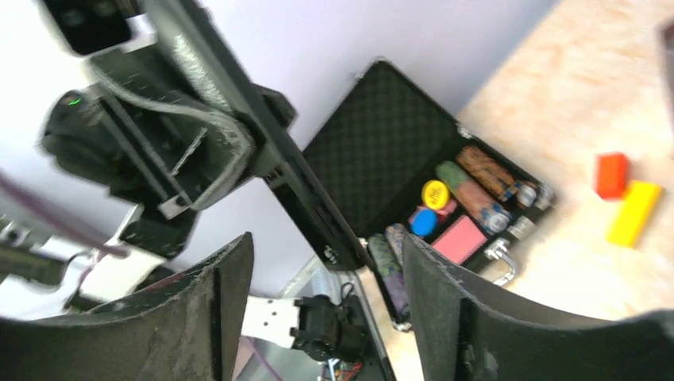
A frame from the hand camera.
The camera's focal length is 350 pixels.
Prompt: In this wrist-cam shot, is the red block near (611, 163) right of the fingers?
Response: yep

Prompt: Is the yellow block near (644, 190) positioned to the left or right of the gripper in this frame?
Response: right

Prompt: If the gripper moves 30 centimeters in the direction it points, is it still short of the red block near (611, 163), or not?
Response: nope

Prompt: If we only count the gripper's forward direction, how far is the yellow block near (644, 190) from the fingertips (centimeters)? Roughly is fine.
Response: around 16 centimeters

